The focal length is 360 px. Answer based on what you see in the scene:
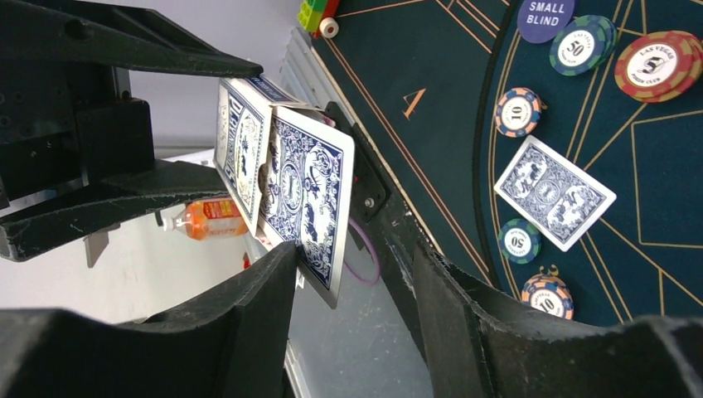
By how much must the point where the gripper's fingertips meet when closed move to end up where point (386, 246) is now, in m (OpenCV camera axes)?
(0.042, 0.033, 0.355)

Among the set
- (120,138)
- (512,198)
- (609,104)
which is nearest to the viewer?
(120,138)

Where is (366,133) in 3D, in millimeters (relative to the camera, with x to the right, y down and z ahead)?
(11, -103, 525)

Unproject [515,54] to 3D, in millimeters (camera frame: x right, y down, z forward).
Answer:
(144, -137, 327)

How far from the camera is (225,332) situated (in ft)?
0.226

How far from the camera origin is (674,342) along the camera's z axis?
1.30 inches

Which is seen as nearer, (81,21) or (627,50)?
(81,21)

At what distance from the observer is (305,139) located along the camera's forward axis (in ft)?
0.445

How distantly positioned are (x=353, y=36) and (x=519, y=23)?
10.75 inches

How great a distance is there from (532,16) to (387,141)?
8.92 inches

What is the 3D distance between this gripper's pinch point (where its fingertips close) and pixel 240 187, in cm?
8.0

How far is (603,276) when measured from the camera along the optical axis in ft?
0.931

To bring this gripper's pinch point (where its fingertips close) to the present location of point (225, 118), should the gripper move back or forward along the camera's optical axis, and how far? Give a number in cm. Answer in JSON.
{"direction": "forward", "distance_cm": 5.2}

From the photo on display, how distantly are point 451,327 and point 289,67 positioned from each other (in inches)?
27.26

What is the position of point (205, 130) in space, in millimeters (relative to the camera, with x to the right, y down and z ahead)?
(-327, -157, 766)

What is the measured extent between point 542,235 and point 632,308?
84mm

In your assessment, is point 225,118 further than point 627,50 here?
No

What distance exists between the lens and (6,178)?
0.513ft

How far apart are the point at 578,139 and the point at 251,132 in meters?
0.260

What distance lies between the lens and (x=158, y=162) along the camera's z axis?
0.745 ft

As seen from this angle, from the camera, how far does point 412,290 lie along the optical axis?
0.466 meters

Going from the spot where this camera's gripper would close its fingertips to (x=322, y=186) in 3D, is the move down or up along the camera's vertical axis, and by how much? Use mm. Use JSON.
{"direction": "up", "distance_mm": 33}

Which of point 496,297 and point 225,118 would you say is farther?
point 225,118

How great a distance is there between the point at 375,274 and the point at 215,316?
0.467m

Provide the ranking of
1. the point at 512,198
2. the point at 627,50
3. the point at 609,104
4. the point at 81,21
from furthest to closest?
the point at 512,198
the point at 609,104
the point at 627,50
the point at 81,21

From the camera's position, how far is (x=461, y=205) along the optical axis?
1.300ft

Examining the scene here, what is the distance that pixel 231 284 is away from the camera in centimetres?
9.5
